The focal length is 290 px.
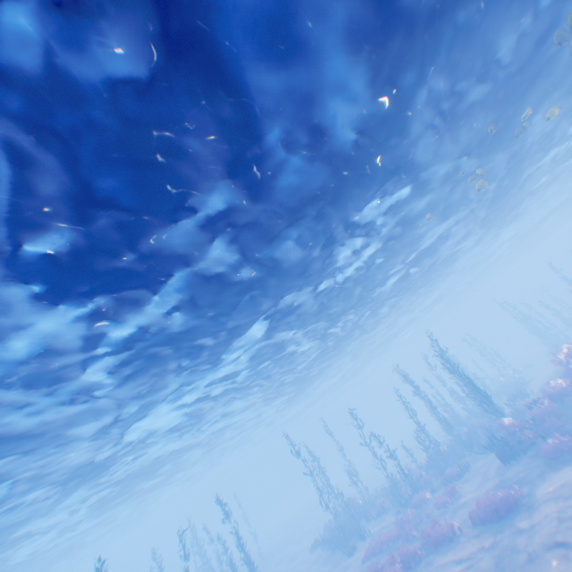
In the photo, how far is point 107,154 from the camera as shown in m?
5.50

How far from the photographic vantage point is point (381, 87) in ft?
25.4

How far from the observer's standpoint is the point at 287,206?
934 centimetres

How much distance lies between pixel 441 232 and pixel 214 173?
58.6ft

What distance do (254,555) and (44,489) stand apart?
33822 mm

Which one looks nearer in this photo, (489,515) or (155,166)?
(155,166)

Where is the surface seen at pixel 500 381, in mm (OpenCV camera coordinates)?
(27432, 12148, 36500)

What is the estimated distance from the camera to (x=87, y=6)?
13.2 feet

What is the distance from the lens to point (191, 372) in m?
15.1

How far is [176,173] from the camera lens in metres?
6.52

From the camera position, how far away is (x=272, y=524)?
52344 millimetres

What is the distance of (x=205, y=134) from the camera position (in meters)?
6.20

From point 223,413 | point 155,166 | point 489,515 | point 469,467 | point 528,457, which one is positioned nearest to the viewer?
point 155,166

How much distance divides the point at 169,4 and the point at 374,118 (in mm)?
6001

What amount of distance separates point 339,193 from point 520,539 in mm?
14585

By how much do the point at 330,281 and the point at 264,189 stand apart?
28.1 ft

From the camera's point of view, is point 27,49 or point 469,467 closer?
point 27,49

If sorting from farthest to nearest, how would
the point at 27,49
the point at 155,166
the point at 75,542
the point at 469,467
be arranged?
the point at 75,542 → the point at 469,467 → the point at 155,166 → the point at 27,49

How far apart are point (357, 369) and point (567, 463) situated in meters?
41.9

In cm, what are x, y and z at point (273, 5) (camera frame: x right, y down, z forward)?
(-22, -503, 514)

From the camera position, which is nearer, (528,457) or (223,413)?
(528,457)

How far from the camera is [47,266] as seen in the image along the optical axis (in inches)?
258

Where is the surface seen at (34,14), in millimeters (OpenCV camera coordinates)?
(-3366, -3629, 3826)
